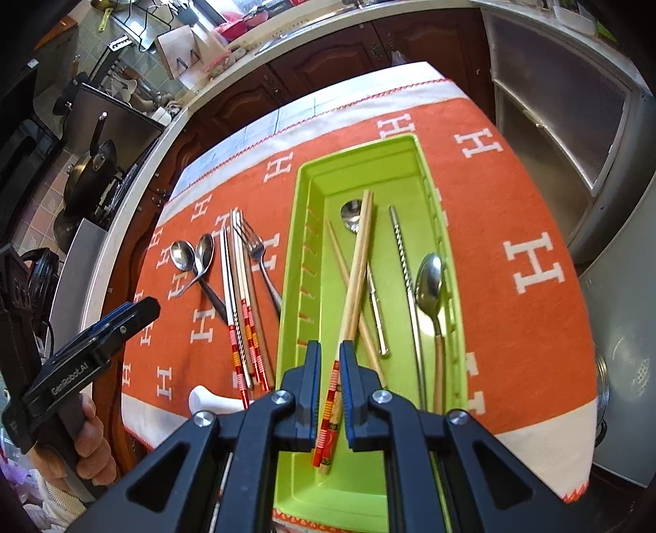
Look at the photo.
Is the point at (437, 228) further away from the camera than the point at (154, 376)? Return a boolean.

False

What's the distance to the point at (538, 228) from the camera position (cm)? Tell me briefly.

Approximately 15.2 cm.

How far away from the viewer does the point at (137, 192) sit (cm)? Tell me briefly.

49.5 cm from the camera.

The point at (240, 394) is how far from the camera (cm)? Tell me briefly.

Maybe 21.8 cm.

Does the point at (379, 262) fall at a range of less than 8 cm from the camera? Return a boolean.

False

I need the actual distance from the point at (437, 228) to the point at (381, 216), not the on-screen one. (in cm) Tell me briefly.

Straight line: 6.5 cm.

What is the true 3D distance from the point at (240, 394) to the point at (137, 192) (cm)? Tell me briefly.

~61.6 cm

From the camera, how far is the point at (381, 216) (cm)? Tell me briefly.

Roughly 22.2 cm.

